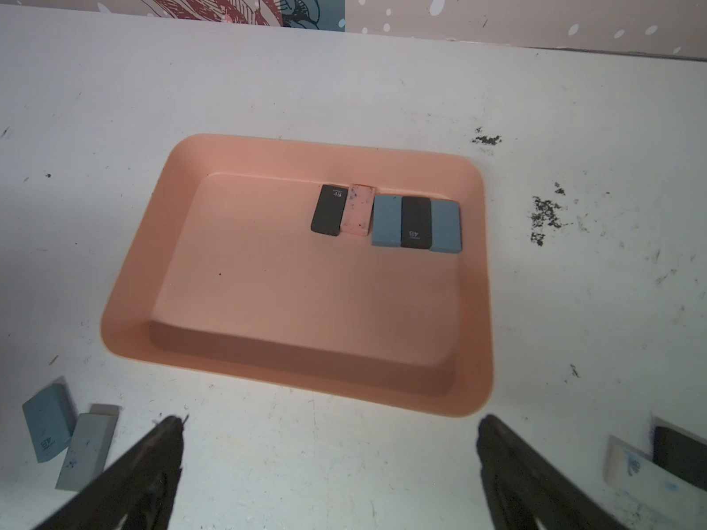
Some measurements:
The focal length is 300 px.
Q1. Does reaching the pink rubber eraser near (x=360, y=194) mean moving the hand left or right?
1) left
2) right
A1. 2)

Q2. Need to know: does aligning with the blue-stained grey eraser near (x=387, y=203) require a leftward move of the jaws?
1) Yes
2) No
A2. 2)

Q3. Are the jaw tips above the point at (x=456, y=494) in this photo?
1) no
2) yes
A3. 2)

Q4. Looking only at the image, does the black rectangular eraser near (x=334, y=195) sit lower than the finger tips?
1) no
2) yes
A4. 1)

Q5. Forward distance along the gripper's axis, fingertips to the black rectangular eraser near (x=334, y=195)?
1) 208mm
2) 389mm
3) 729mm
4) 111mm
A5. 1)

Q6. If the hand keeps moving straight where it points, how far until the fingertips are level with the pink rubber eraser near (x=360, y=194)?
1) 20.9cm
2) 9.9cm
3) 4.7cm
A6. 1)

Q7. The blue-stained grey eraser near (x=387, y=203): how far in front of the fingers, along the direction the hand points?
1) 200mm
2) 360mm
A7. 1)

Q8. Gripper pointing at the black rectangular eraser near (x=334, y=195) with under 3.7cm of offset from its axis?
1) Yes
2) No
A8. 1)

